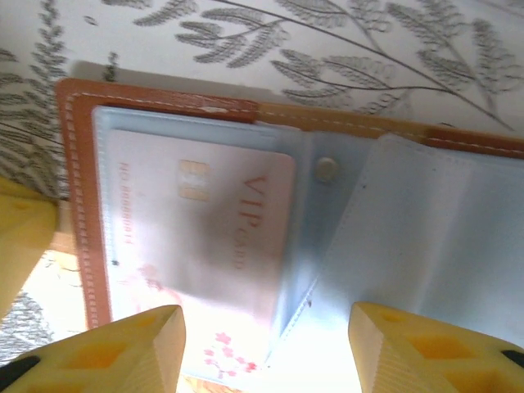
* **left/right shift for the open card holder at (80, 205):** left 6.2 cm
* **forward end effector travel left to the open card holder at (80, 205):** 2.5 cm
